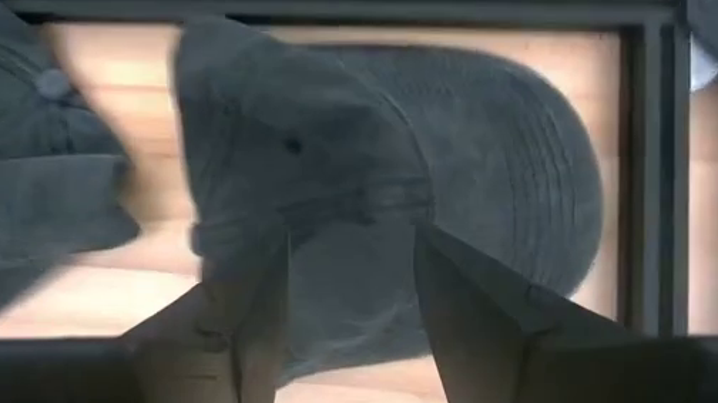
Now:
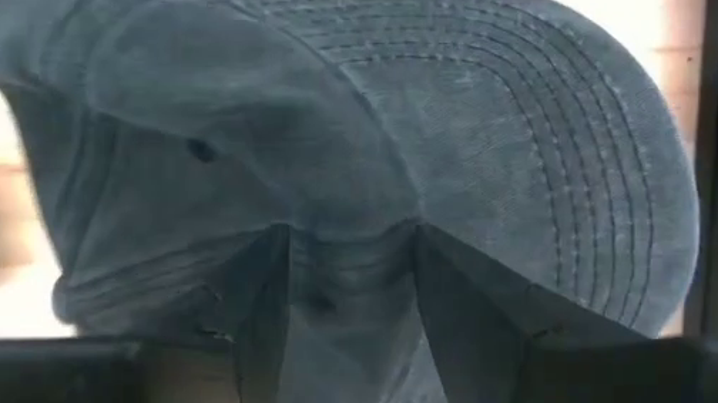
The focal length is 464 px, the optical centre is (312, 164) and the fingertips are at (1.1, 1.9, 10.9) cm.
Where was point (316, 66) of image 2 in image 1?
[376, 89]
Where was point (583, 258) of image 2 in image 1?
[531, 213]
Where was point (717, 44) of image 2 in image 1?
[625, 94]
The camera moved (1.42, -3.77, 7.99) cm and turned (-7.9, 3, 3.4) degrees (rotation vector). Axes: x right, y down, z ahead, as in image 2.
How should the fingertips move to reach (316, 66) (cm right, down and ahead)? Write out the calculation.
In image 1: (376, 89)
Lens distortion: small
With the camera's turn undone = (376, 89) rotated by (7.9, -3, -3.4) degrees = (346, 19)
Shift in y = 19 - 66 = -47 px
Pixels from centre = 19 - 164 = -145 px
Depth = (focal length * move down - pixels from centre * move ahead) / shift = (464 * (-3.77) - (-145) * 7.99) / (-47) = (-1749.28 - (-1158.55)) / (-47) = -590.73 / (-47) = 12.6 cm
Right of the camera = (x - centre x) * depth / focal length = (316 - 312) * 12.6 / 464 = 0.1 cm
Down from the camera = (y - centre y) * depth / focal length = (66 - 164) * 12.6 / 464 = -2.7 cm
Offset = (right, down, depth) - fingertips = (0.1, -2.7, 12.6) - (1.1, 1.9, 10.9) = (-1.0, -4.6, 1.7) cm
Between the fingers? no
